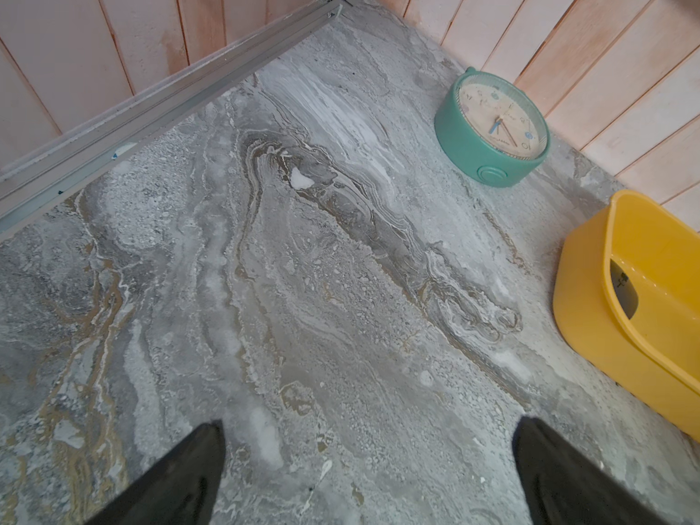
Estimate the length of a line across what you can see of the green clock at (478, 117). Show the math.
True span: about 11.4 cm
Edges: (449, 89), (531, 170)
Apparent span = sqrt((531 - 449)^2 + (170 - 89)^2) = 115 px
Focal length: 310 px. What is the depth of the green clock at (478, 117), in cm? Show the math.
Depth = focal length * true span / apparent span = 310 * 11.4 / 115 = 30.7 cm
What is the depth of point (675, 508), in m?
0.24
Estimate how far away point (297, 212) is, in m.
0.24
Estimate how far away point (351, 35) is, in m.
0.36
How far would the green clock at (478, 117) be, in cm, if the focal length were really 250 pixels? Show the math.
Depth = focal length * true span / apparent span = 250 * 11.4 / 115 = 24.8 cm
